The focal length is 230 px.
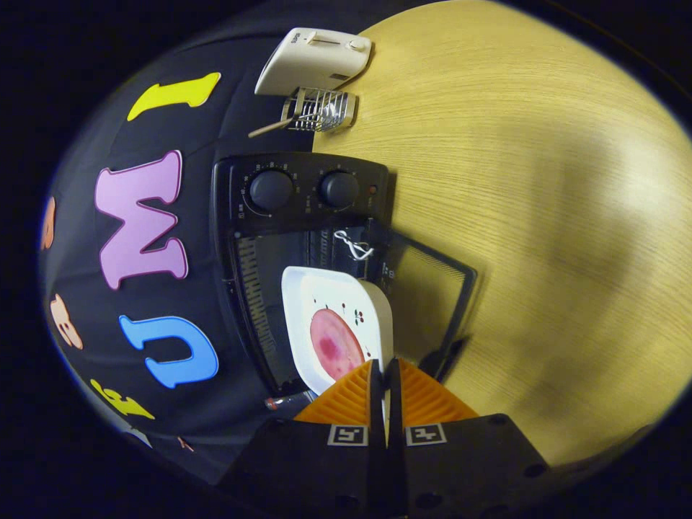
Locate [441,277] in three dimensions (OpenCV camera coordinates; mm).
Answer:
(98, 21, 225)

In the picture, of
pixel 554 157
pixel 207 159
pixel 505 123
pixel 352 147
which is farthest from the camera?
pixel 207 159

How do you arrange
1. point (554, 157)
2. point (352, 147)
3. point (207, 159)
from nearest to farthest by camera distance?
point (554, 157)
point (352, 147)
point (207, 159)

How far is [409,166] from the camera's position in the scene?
23.6 centimetres

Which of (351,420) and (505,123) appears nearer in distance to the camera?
(351,420)

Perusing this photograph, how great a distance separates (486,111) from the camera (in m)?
0.145

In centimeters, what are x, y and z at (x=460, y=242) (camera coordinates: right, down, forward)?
(10.9, -1.9, 20.3)

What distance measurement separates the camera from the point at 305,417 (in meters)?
0.077

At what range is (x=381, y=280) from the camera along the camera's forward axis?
0.278 m

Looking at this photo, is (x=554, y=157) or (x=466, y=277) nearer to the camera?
(x=554, y=157)

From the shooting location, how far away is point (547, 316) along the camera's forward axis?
137mm

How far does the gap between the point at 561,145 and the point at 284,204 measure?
249 millimetres

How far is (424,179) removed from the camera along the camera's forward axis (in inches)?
8.83

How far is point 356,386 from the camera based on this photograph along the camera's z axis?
107 millimetres

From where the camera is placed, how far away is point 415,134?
0.220m

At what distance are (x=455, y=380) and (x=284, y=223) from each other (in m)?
0.275

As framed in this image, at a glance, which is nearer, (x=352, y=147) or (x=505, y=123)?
(x=505, y=123)

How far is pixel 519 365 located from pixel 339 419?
0.195m

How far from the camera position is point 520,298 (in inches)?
6.26

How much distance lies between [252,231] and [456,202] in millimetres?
193

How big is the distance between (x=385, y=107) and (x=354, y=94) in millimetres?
81

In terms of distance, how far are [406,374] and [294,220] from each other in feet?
0.562

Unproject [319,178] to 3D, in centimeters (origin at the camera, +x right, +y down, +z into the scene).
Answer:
(-2.8, -8.8, 20.8)
